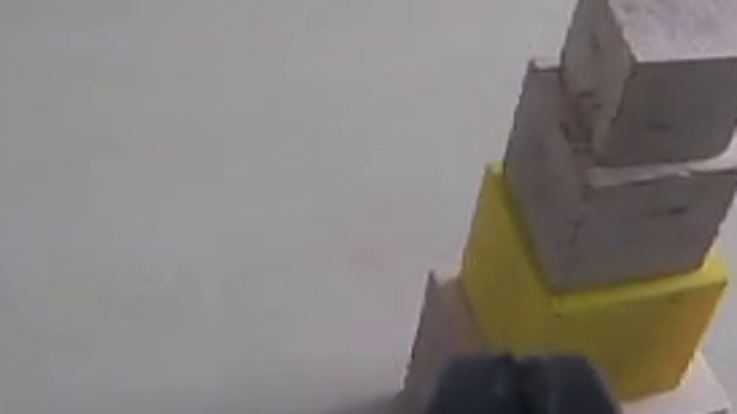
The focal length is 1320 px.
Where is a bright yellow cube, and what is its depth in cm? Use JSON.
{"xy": [638, 334], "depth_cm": 40.8}
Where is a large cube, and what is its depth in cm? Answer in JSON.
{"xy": [663, 47], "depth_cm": 33.5}
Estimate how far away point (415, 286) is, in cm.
55.0
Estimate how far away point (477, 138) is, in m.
0.614
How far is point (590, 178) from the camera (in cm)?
35.4
